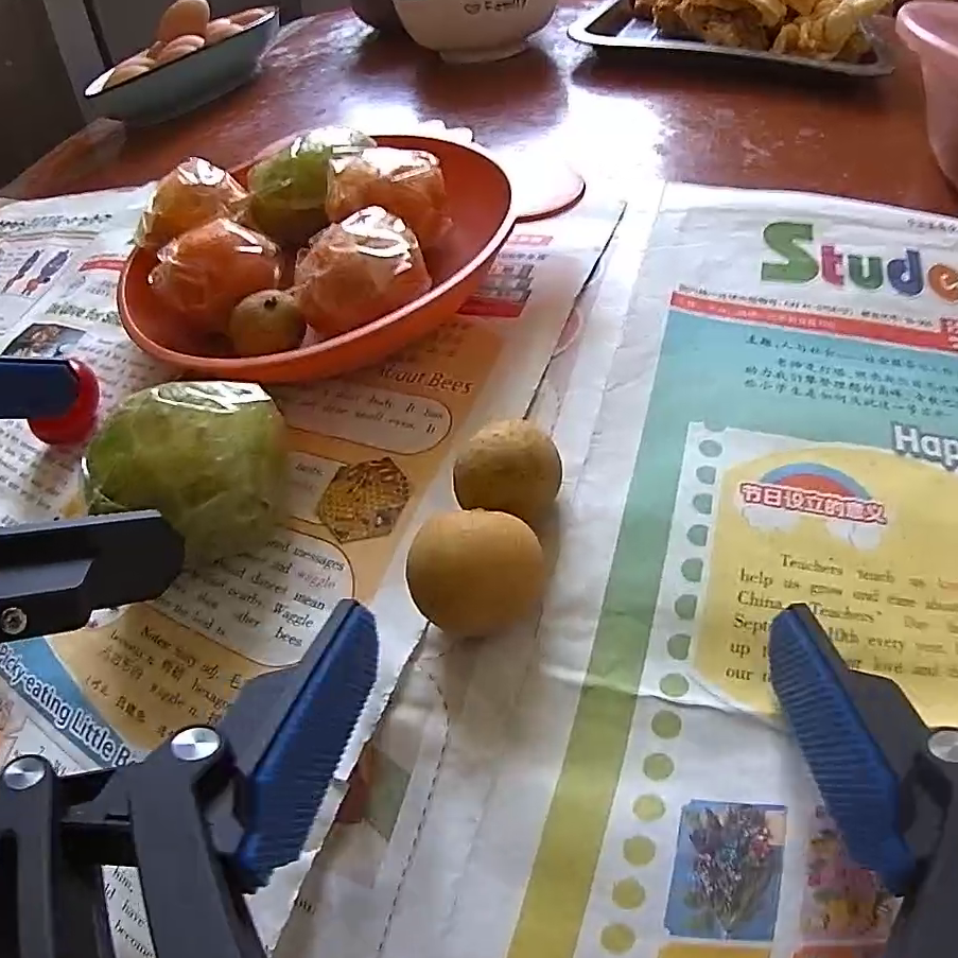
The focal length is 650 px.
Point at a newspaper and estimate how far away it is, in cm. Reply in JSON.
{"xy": [23, 282], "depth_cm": 25.7}
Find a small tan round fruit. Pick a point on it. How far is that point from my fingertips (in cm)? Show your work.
Where the fingertips would meet: pixel (577, 628), depth ≈ 12.9 cm
Small tan round fruit: pixel (476, 564), depth ≈ 11.6 cm
Ahead = object depth − fingertip depth = 11.6 − 12.9 = -1.3 cm
Right of the fingertips ≈ -1.8 cm
Down from the fingertips ≈ -1.5 cm
Straight-line distance = √(ahead² + right² + down²) = √((-1.3)² + (-1.8)² + (-1.5)²) = 2.7 cm
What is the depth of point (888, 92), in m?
0.32
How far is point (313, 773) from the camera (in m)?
0.08
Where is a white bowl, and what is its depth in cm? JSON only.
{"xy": [471, 14], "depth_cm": 32.6}
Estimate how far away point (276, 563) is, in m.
0.14
